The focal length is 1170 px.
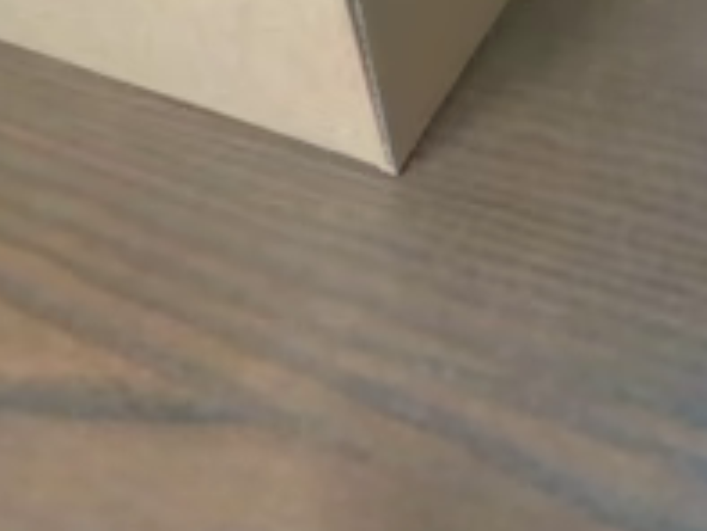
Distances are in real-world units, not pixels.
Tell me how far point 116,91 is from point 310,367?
9.6 cm

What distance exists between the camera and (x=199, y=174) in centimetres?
26.3

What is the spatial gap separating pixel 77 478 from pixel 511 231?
0.100 m

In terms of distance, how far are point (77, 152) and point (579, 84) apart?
4.59 inches

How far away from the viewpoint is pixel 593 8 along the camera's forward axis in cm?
27.1

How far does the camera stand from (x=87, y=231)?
259mm

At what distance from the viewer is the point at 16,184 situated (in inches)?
10.66

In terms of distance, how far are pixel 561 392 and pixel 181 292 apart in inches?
3.23

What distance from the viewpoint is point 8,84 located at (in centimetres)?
29.0

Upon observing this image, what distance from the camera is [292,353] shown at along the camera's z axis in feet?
0.764

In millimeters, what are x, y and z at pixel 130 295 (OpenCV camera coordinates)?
(-48, 7, 248)

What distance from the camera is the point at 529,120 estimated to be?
0.839 ft

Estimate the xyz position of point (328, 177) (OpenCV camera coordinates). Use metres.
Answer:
(-0.006, -0.019, 0.256)

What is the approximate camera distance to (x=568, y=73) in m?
0.261

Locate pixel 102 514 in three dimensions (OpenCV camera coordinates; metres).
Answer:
(-0.048, 0.048, 0.220)

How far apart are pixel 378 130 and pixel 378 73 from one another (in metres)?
0.017

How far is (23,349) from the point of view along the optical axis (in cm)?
24.5
